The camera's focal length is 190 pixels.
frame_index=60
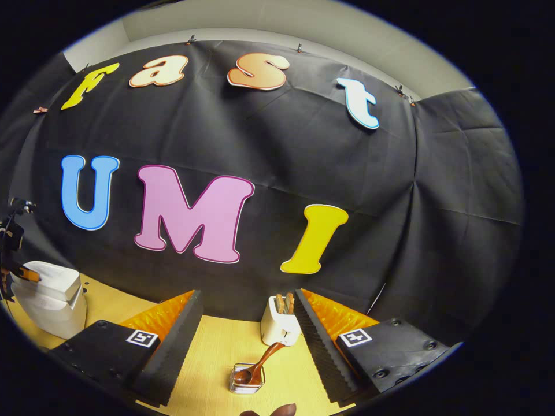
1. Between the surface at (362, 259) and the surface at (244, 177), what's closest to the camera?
the surface at (244, 177)
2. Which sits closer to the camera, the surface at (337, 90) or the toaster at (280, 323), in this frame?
Closer: the toaster at (280, 323)
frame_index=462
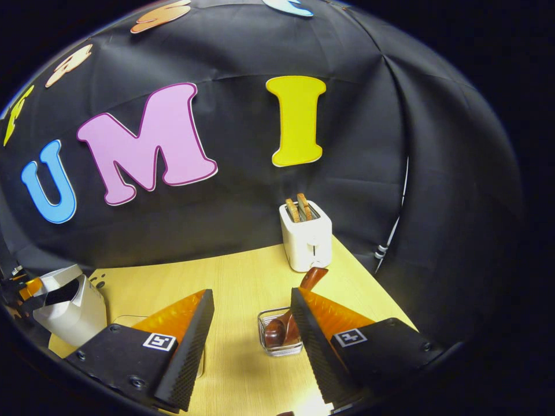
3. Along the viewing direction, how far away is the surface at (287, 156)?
The surface at (287, 156) sits about 52.3cm away.
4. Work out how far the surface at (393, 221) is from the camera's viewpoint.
60.6cm or so.
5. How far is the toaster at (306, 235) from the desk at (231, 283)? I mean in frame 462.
It comes to 27.1cm.
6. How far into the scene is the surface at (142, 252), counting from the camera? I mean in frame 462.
That's 51.8cm.
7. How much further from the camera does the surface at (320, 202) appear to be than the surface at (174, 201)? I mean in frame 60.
It's 12.8cm deeper.
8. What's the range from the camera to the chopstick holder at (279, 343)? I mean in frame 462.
About 23.5cm from the camera.
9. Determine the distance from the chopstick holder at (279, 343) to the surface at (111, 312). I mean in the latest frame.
It's about 56.0cm.
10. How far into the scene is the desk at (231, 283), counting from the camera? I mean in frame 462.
I'd estimate 49.9cm.
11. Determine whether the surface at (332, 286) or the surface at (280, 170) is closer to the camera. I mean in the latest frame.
The surface at (332, 286), I think.
